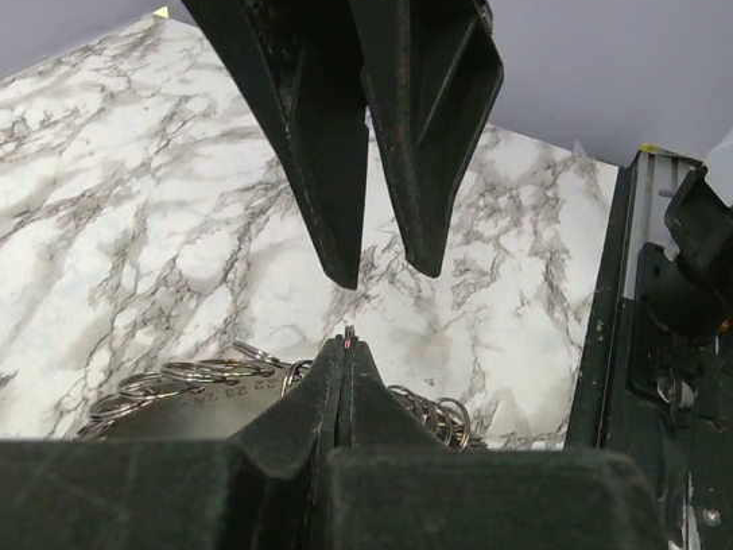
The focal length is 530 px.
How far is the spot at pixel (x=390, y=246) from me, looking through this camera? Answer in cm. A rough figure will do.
51 cm.
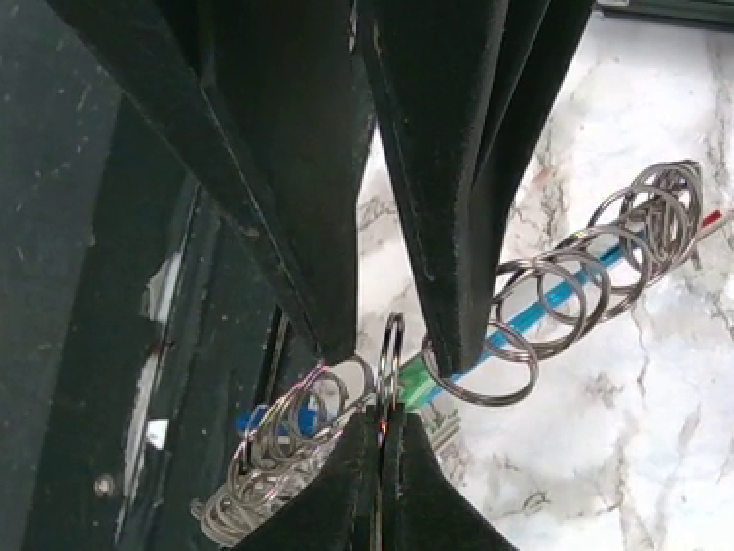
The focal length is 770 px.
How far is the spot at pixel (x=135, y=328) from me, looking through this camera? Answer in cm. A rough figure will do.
43 cm.
